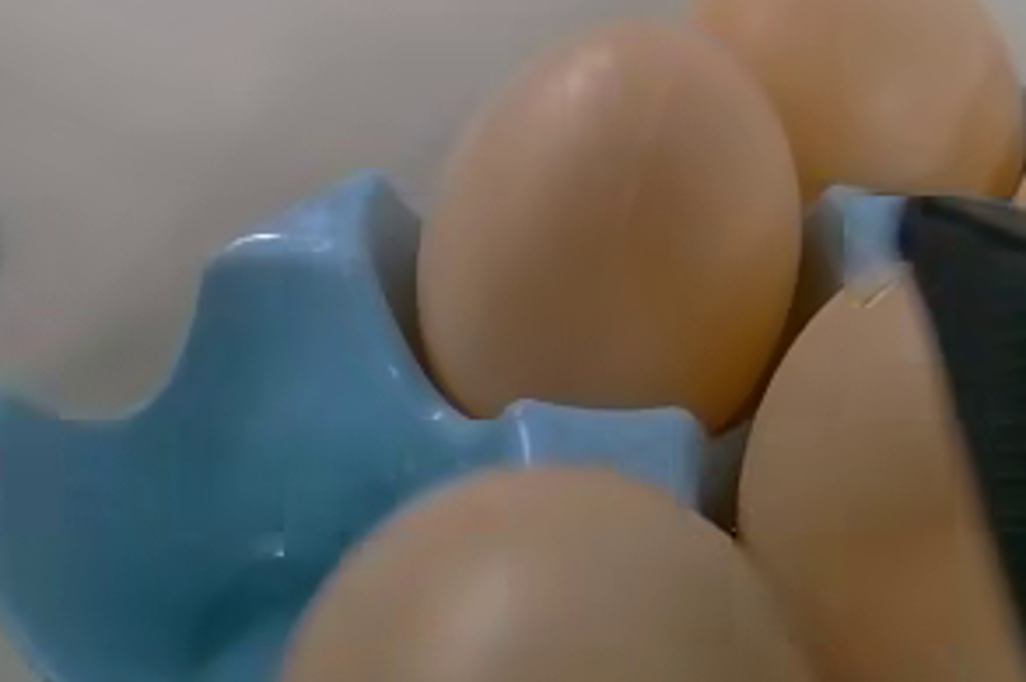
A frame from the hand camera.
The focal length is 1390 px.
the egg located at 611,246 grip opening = 3.9 centimetres
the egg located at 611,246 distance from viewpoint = 13.7 centimetres
